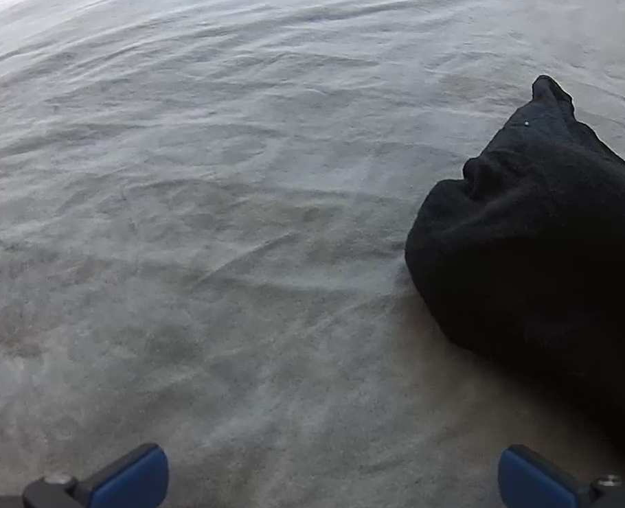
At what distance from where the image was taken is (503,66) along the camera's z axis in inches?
15.19

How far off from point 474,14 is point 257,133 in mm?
347

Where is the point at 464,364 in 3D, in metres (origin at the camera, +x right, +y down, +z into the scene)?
(0.055, 0.039, 0.178)

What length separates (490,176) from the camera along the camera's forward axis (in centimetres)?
20.8

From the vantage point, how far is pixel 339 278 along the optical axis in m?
0.21

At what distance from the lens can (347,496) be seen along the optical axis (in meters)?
0.14

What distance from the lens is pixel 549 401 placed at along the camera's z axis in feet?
0.54

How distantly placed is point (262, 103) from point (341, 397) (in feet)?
0.69

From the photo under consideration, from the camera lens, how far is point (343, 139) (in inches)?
11.20

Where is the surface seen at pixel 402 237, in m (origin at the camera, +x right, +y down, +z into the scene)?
(0.040, -0.008, 0.226)

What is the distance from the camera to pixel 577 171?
0.18 meters

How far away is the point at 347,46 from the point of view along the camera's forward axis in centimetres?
39.2

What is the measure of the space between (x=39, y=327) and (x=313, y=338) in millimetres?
111

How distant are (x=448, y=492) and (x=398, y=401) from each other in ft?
0.12

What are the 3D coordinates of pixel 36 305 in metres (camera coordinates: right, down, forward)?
(-0.117, 0.018, 0.194)

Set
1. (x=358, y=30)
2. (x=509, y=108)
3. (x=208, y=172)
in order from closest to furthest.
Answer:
1. (x=208, y=172)
2. (x=509, y=108)
3. (x=358, y=30)

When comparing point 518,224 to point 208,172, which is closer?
point 518,224

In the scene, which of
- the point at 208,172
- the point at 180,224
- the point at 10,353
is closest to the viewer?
the point at 10,353

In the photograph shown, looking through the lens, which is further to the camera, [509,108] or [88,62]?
[88,62]

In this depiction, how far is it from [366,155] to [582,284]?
0.14m

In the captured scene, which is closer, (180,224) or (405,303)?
(405,303)

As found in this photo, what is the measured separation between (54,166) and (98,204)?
2.20 inches

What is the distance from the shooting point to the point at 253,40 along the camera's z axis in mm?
401
